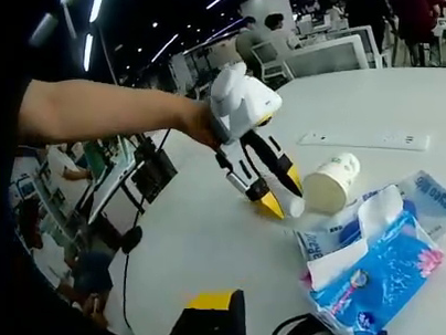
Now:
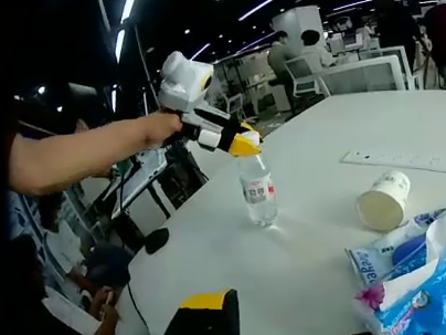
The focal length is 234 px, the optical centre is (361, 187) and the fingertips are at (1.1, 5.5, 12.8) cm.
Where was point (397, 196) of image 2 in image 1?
[340, 178]
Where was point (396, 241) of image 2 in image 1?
[345, 221]
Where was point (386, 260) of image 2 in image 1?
[334, 240]
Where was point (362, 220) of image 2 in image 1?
[308, 202]
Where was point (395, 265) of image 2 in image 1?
[340, 245]
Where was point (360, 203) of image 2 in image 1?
[305, 186]
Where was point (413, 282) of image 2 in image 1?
[345, 262]
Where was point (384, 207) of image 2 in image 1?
[328, 188]
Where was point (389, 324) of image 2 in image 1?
[326, 304]
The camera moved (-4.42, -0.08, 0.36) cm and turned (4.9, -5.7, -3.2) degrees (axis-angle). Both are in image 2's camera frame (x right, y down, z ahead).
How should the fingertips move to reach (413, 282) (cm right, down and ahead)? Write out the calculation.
In image 1: (345, 262)
Lens distortion: too large to triangulate
Estimated depth ≈ 18.3 cm
Right of the camera ≈ 4.4 cm
Down from the camera ≈ 8.0 cm
From the fingertips = (right, down, depth) - fingertips = (4.4, 8.0, 18.3) - (1.1, 5.5, 12.8) = (3.3, 2.5, 5.5) cm
If I closed now, would that point be between the fingertips? no
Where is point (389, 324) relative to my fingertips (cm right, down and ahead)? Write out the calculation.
In image 1: (326, 304)
Lens distortion: too large to triangulate
Estimated depth ≈ 18.2 cm
Right of the camera ≈ 2.5 cm
Down from the camera ≈ 12.2 cm
From the fingertips = (right, down, depth) - fingertips = (2.5, 12.2, 18.2) - (1.1, 5.5, 12.8) = (1.4, 6.7, 5.4) cm
If I closed now, would that point be between the fingertips? no
